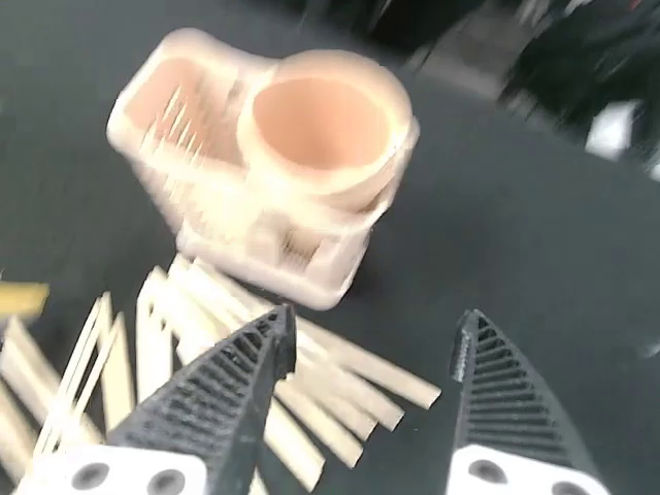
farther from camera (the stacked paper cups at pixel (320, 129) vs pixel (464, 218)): pixel (464, 218)
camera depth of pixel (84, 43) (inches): 16.5
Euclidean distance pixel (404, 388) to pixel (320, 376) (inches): 2.5
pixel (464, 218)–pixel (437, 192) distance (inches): 1.2
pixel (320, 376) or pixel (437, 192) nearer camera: pixel (320, 376)
